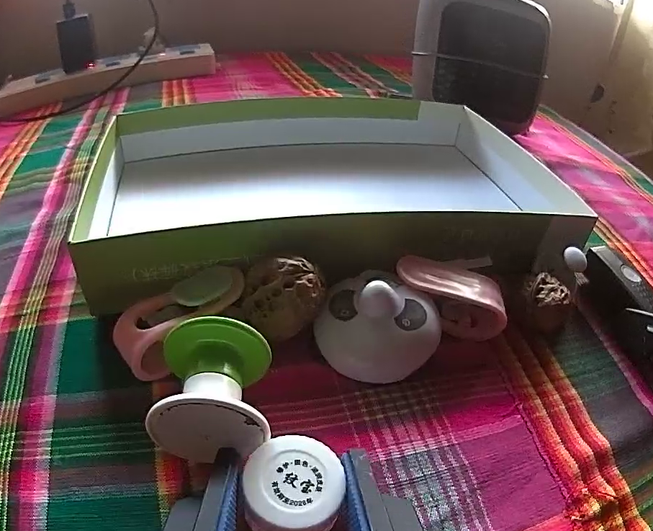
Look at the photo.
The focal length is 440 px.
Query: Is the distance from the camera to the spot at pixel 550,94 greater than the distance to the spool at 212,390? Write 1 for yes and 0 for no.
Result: 1
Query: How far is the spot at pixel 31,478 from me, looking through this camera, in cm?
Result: 10.5 cm
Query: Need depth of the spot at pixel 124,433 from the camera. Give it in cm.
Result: 12.3 cm
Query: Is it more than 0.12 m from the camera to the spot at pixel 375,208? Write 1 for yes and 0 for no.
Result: 1
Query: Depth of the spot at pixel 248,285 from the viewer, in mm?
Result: 149 mm
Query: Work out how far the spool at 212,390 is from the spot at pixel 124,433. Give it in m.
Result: 0.042 m
